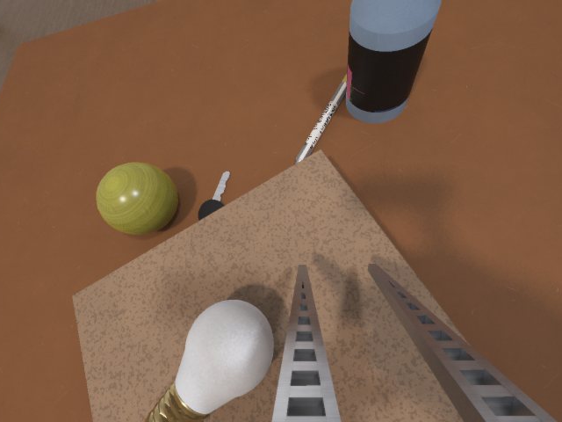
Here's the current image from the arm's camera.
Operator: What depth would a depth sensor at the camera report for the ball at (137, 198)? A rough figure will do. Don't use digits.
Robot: twenty centimetres
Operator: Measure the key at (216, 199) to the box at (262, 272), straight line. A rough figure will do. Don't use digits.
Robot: ten centimetres
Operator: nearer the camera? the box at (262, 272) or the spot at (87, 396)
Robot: the box at (262, 272)
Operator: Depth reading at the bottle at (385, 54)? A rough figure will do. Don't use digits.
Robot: eighteen centimetres
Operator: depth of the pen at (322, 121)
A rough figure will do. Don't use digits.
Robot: twenty-five centimetres
